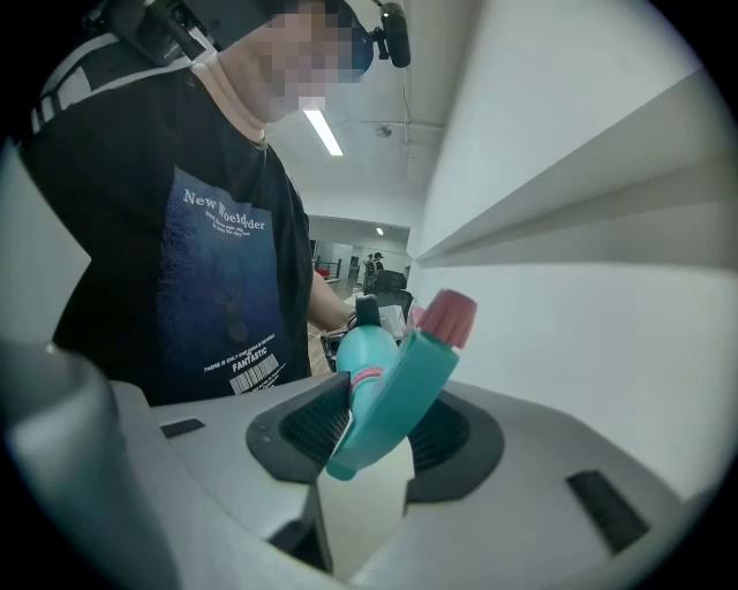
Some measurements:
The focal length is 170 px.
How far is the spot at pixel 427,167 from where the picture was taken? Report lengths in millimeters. 2672 mm
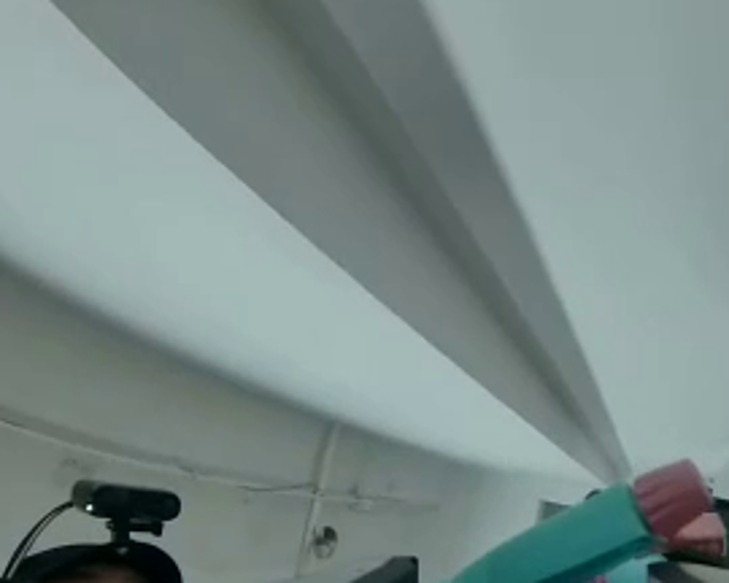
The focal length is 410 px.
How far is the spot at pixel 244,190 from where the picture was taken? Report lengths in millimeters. 401 mm
